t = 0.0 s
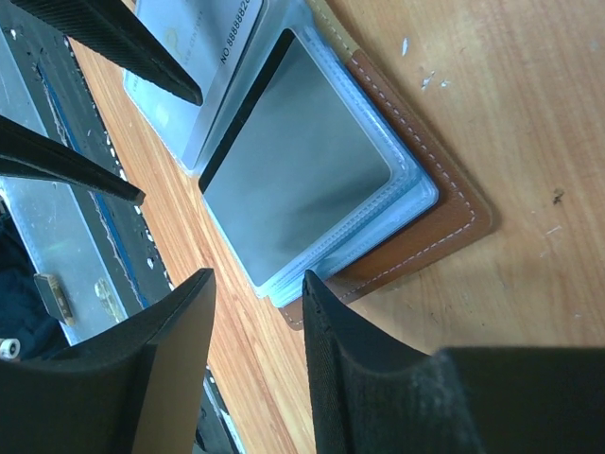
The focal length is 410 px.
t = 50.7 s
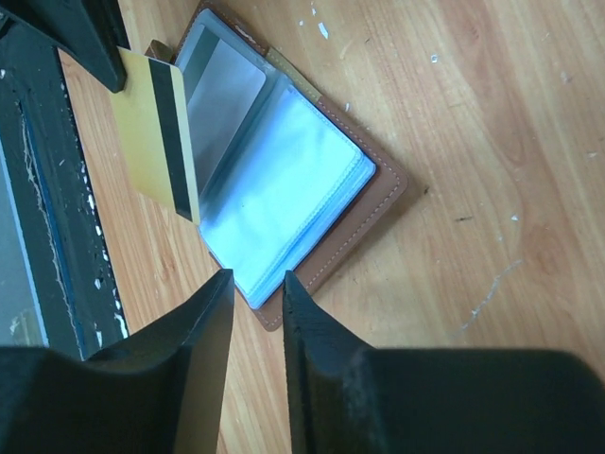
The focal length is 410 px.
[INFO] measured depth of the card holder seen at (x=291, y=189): 18.9 cm
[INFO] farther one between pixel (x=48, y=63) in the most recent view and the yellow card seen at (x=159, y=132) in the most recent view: Pixel (x=48, y=63) in the most recent view
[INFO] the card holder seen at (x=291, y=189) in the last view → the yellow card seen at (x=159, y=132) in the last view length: 6.7 cm
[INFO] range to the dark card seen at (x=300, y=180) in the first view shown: 13.2 cm
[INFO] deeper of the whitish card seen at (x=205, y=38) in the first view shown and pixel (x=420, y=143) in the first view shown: The whitish card seen at (x=205, y=38) in the first view shown
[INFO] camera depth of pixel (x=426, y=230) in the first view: 11.7 cm
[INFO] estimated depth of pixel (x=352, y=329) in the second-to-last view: 9.1 cm
